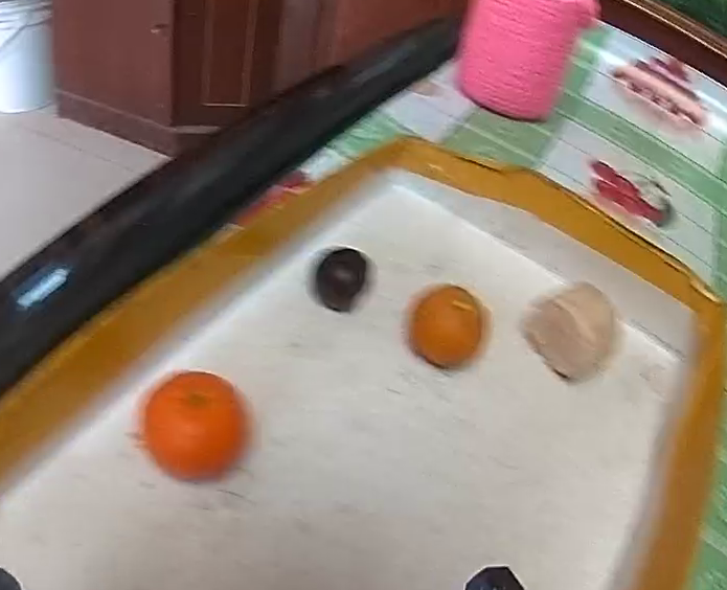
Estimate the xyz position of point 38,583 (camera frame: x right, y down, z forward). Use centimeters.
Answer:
(-9.4, 8.4, 15.7)

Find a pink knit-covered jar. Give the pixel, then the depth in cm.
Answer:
[534, 15], 37.9 cm

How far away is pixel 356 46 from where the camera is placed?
1354 millimetres

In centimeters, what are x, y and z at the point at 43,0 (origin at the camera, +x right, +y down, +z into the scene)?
(-79.7, -82.7, 144.1)

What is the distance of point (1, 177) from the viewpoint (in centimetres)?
140.4

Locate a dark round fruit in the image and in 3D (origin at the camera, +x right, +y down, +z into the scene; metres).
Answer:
[340,278], at (-0.009, -0.006, 0.255)

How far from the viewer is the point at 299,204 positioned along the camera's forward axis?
0.264 meters

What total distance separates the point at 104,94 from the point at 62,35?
20.3cm

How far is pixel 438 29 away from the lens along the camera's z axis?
1.739ft

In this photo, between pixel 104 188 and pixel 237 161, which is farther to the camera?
pixel 104 188

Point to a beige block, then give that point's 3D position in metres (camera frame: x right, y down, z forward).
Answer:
(570,331), at (0.084, 0.012, 0.252)

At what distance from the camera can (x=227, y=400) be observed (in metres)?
0.191

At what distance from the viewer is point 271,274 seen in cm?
26.6

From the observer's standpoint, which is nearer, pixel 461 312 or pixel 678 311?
pixel 461 312

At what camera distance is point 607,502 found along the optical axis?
22.7cm

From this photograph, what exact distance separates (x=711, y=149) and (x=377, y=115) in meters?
0.319

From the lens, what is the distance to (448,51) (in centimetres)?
49.2

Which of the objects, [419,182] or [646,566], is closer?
[646,566]

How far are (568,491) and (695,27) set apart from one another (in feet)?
3.721

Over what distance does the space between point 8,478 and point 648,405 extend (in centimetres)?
25.8
